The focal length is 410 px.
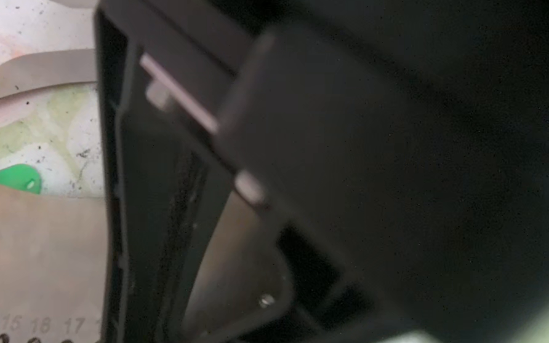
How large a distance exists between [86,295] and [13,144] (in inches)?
2.95

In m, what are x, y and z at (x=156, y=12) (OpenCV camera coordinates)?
(-0.017, -0.021, 0.057)

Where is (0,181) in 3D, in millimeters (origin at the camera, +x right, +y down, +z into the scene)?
(-104, 3, 141)

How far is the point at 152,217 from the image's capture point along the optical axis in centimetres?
8.0

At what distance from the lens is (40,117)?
0.512 ft

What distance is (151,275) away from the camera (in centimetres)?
8.5

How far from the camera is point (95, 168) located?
0.477 ft

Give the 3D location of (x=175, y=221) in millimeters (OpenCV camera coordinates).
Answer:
(-21, 10, 85)

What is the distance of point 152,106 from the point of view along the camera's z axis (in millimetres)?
68

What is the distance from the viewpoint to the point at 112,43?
0.066 meters

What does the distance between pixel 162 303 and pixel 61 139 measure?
93 mm

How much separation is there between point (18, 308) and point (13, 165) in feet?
0.197

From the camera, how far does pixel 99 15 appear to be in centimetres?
6.5

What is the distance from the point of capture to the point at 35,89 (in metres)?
0.162

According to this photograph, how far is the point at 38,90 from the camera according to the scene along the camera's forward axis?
0.532 ft
